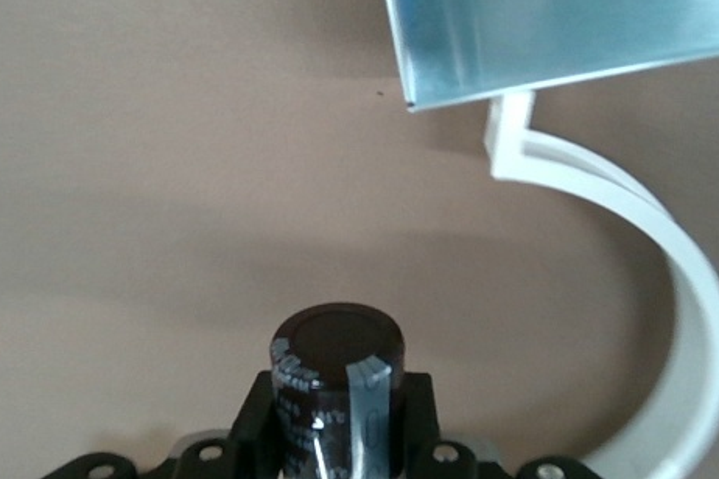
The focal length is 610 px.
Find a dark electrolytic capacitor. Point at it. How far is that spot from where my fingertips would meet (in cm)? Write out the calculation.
Where the fingertips would meet: at (342, 427), depth: about 16.4 cm
Dark electrolytic capacitor: at (333, 420), depth: about 12.3 cm
Forward = object depth - fingertip depth = 12.3 - 16.4 = -4.1 cm
Right of the fingertips: about 0.1 cm
Down from the fingertips: about -1.7 cm
Distance = sqrt(forward^2 + right^2 + down^2) = sqrt((-4.1)^2 + 0.1^2 + (-1.7)^2) = 4.4 cm
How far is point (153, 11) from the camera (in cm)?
17.5
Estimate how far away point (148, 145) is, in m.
0.192
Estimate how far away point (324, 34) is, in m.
0.176
